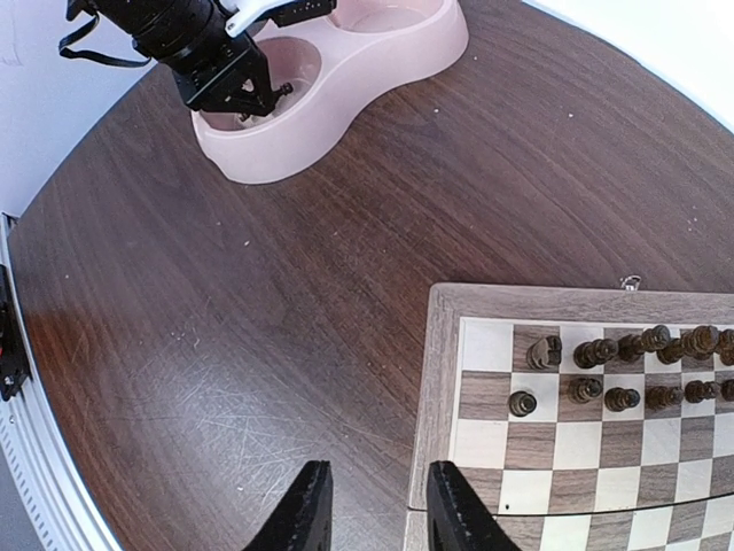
Operator: Which one is less deep in the scene, the board at (442, 379) or the spot at pixel (129, 406)? Format: JSON
Robot: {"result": "board at (442, 379)"}
Operator: Need depth of the spot at pixel (147, 511) from the camera. I need it in m. Format: JSON
Robot: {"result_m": 0.250}
Operator: Which is at a greater distance from the camera, the spot at pixel (188, 142) or the spot at pixel (424, 192)? Format: JSON
Robot: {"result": "spot at pixel (188, 142)"}
Operator: Work out how far the spot at pixel (62, 474) is from the camera's viewpoint. I need it in m. Format: JSON
Robot: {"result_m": 0.271}
